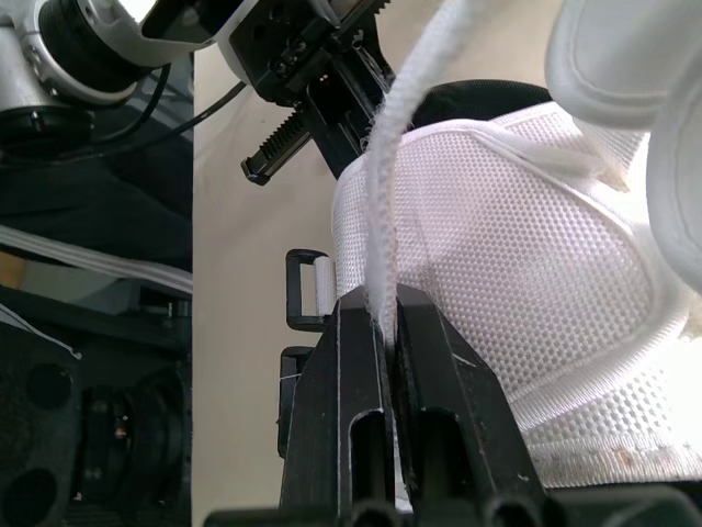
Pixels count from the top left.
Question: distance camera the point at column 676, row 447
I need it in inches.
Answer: about 2.9 in

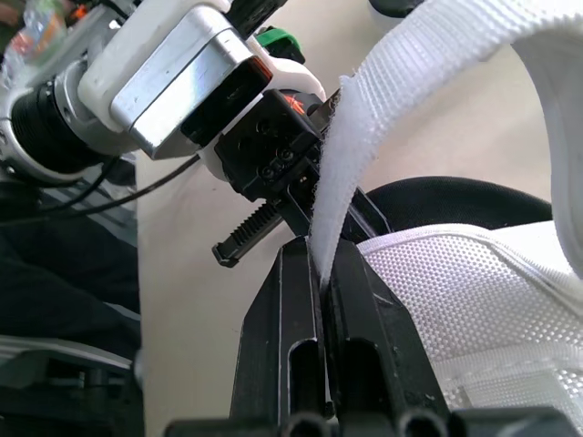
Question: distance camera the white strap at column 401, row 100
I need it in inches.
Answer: about 2.4 in

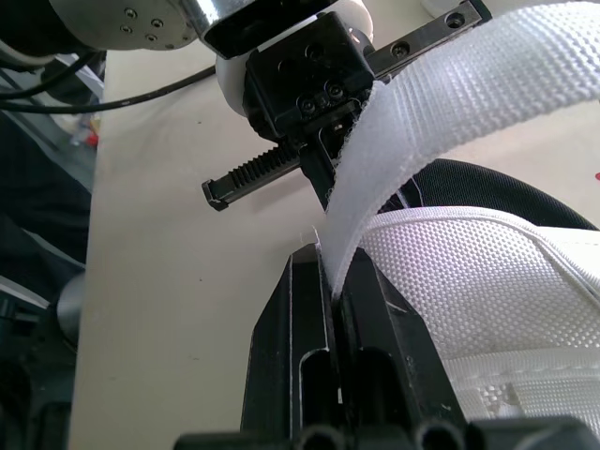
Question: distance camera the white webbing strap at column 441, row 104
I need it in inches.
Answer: about 2.4 in

